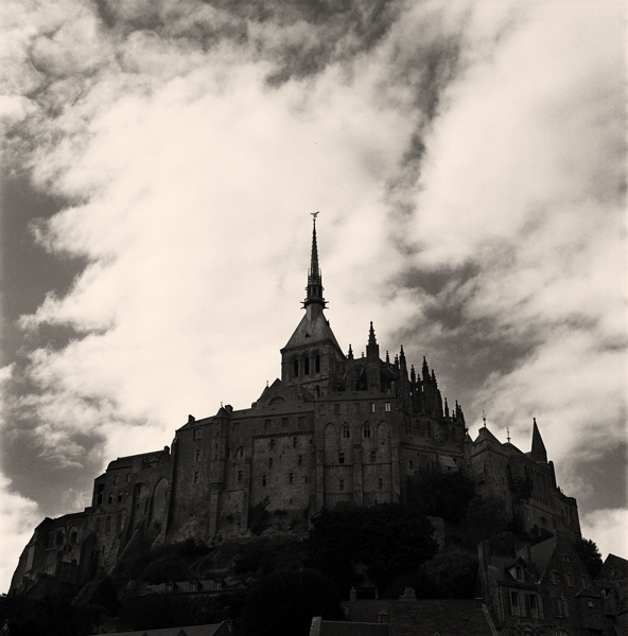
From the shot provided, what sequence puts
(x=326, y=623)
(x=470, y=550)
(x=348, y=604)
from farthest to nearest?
(x=470, y=550) > (x=348, y=604) > (x=326, y=623)

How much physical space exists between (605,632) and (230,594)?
27679 millimetres

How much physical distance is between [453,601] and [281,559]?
96.7 feet

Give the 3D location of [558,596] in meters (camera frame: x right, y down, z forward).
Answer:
(14.33, 16.32, 52.09)

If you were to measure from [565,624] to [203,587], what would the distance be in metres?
33.7

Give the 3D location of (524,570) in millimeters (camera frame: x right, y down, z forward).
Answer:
(12442, 14949, 52531)

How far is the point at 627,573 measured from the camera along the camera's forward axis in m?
57.7

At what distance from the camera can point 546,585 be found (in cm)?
5203

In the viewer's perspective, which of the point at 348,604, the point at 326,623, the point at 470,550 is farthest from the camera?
the point at 470,550

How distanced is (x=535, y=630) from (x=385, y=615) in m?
8.68

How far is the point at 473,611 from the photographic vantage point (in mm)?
49625

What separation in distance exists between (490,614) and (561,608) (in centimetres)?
483

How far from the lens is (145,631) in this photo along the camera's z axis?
183 ft

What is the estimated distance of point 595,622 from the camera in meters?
52.3

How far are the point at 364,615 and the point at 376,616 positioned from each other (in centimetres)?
88

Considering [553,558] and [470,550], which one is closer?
[553,558]

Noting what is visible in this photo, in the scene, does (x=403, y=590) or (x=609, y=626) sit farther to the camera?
(x=403, y=590)

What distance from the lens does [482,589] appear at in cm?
5369

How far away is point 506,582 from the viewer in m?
51.2

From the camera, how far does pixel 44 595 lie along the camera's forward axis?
77438 millimetres

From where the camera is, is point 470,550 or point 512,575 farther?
point 470,550

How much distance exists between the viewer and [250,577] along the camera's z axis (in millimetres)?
74625

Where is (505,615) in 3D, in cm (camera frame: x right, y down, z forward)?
(1076, 1672, 4997)
